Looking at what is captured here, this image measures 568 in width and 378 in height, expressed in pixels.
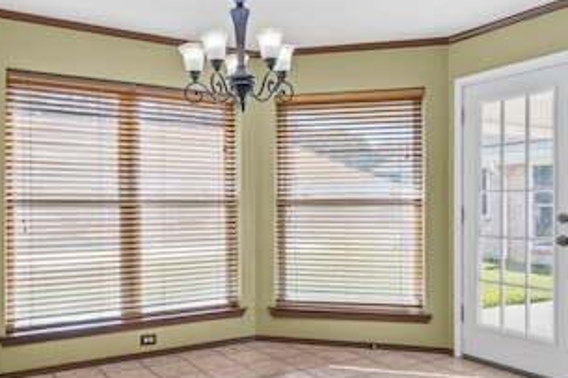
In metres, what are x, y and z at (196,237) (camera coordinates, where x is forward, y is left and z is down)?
(4.50, 0.71, 0.39)

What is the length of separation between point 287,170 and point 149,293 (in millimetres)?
1500

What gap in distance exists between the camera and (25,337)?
3710 mm

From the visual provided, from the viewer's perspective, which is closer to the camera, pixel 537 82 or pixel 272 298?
pixel 537 82

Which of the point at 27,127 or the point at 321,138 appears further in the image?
the point at 321,138

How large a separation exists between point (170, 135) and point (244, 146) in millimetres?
652

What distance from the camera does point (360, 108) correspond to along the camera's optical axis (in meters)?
4.67

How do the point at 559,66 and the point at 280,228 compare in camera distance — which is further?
the point at 280,228

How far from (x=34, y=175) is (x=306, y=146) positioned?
213cm

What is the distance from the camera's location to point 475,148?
433 centimetres

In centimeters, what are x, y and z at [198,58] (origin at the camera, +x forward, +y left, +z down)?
(294, 45, -67)

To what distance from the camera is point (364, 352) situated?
4487 millimetres

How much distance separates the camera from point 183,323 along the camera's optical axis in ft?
14.3

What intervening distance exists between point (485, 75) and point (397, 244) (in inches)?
56.3

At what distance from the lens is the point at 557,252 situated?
3.81 metres

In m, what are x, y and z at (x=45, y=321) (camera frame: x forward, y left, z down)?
(3.86, 1.68, 0.93)

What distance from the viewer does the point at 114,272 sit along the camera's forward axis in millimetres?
4123

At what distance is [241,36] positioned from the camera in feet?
9.33

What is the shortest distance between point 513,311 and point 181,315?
2400mm

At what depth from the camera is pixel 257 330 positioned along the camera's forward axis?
15.7ft

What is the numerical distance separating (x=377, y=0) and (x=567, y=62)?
1257 millimetres
